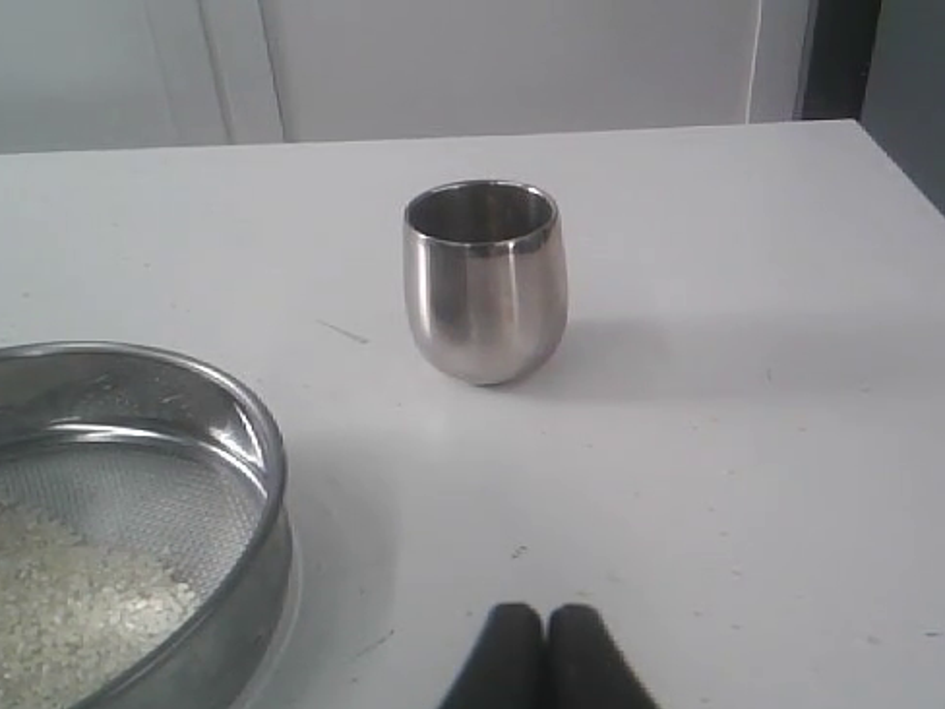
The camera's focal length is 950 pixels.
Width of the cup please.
around 71 mm
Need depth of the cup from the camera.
around 397 mm
